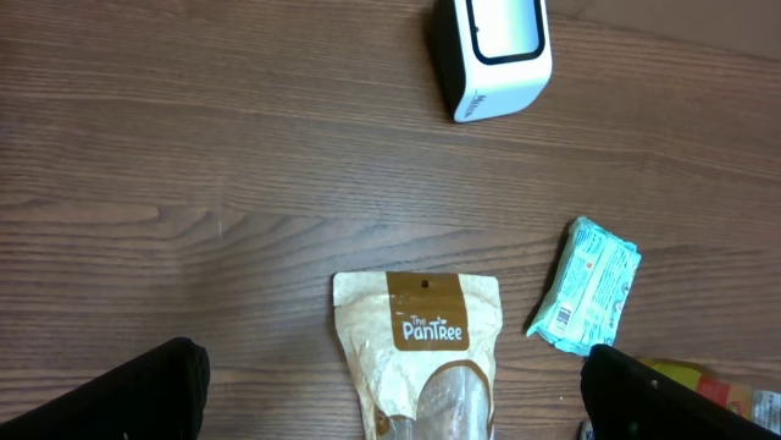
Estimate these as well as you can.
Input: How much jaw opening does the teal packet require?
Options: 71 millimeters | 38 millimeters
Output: 71 millimeters
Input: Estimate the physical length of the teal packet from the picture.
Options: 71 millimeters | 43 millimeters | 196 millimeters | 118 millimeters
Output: 118 millimeters
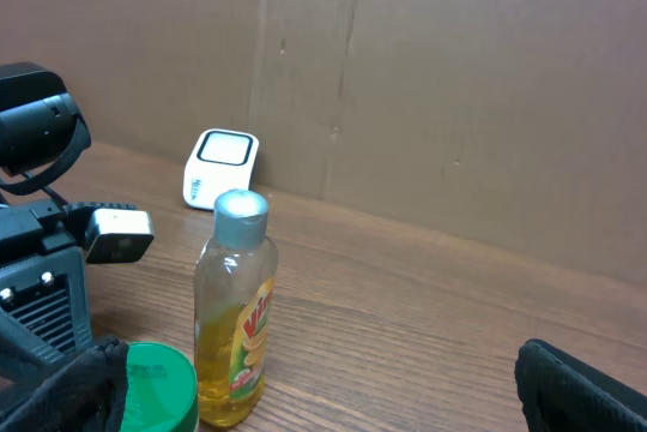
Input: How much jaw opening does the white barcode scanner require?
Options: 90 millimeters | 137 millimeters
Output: 90 millimeters
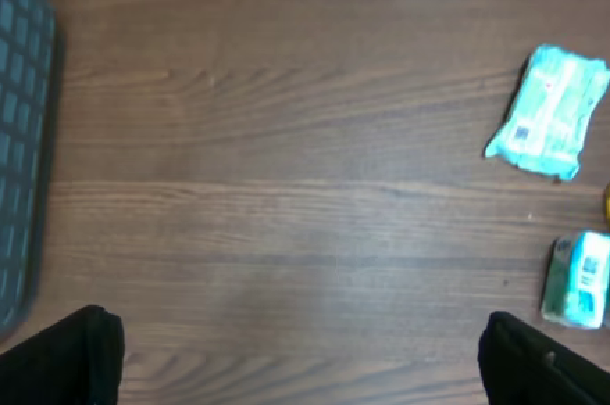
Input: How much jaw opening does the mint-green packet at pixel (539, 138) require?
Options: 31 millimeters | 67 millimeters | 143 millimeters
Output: 67 millimeters
